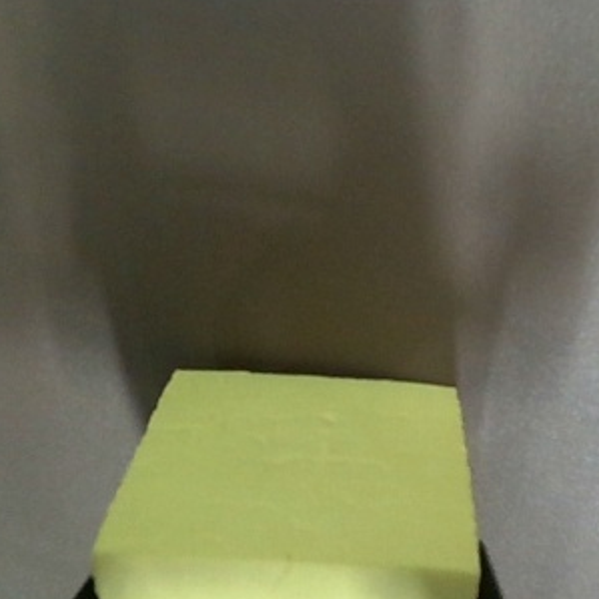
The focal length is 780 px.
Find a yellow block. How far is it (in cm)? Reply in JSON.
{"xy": [287, 577], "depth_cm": 11.8}
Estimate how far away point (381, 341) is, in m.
0.17
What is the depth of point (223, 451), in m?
0.14
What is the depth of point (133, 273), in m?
0.17
